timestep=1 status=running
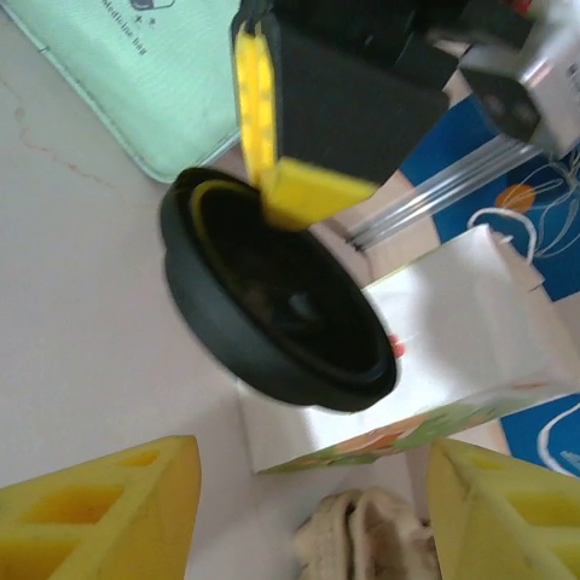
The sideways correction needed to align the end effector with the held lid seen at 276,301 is 1.4 cm to the left.
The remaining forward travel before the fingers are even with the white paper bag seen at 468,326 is 21.4 cm.
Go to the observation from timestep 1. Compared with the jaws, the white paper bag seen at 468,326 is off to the right.
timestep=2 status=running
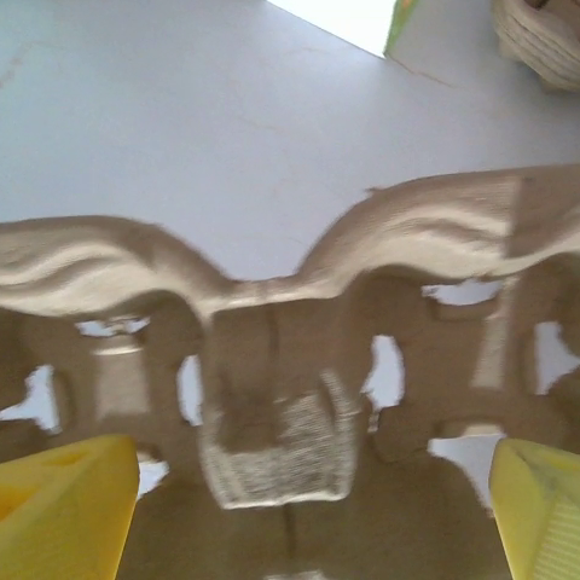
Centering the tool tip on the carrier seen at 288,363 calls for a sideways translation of 0.6 cm to the left.
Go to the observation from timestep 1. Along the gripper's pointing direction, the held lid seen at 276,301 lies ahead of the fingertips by 8.2 cm.
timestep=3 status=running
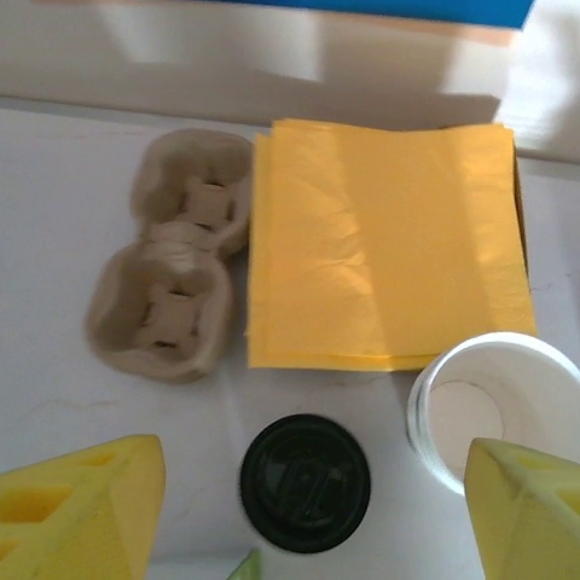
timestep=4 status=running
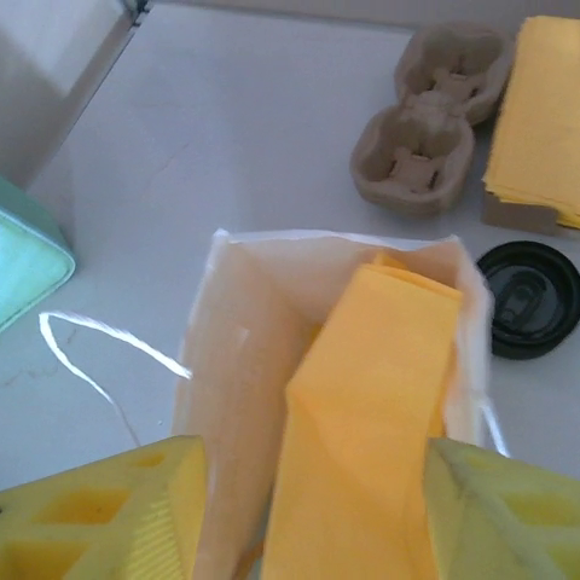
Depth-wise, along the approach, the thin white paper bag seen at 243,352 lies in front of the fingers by 15.2 cm.
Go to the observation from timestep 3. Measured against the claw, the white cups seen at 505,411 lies right.
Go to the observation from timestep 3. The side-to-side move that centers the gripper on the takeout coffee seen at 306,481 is 0.5 cm to the left.
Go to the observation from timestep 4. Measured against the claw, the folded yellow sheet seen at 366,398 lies right.
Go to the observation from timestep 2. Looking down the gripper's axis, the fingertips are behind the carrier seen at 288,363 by 1.8 cm.
